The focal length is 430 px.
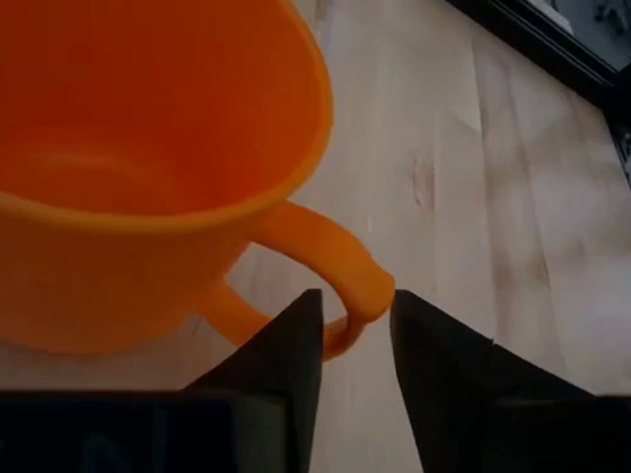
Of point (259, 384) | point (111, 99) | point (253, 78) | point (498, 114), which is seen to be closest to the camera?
point (259, 384)

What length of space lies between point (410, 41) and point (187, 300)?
0.30 m

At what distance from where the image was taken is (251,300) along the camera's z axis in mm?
164

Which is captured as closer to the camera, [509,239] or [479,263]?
[479,263]

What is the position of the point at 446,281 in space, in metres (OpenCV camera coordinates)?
(0.068, 0.024, 0.219)

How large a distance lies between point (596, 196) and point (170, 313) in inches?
14.71

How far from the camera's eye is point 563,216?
0.31m

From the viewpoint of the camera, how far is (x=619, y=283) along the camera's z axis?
0.30m

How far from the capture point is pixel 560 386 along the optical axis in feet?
0.20

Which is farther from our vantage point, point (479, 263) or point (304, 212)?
point (479, 263)

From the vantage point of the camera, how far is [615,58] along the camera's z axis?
0.46 metres

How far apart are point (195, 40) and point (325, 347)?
87 millimetres

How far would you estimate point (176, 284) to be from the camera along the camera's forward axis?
0.269ft

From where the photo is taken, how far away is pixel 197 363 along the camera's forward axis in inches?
5.66

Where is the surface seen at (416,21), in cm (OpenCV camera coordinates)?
(8.2, -17.4, 34.4)

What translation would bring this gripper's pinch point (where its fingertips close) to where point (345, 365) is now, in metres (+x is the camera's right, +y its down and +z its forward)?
(-0.001, 0.032, 0.060)

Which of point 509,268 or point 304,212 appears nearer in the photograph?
point 304,212

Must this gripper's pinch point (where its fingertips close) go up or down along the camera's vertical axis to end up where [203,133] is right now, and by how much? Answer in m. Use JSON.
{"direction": "up", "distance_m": 0.052}

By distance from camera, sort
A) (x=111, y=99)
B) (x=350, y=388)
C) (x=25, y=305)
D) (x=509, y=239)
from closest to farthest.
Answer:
(x=25, y=305) < (x=111, y=99) < (x=350, y=388) < (x=509, y=239)

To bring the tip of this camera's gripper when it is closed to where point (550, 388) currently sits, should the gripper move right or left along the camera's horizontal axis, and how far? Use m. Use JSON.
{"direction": "right", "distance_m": 0.020}

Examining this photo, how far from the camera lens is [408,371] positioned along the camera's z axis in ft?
0.29

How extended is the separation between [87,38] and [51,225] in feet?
0.28

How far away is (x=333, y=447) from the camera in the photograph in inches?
5.97

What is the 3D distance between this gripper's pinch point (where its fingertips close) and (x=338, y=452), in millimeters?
72

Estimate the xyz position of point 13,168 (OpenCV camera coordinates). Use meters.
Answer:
(-0.093, -0.021, 0.133)

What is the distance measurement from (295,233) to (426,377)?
1.50 inches

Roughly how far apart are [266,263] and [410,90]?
0.597ft
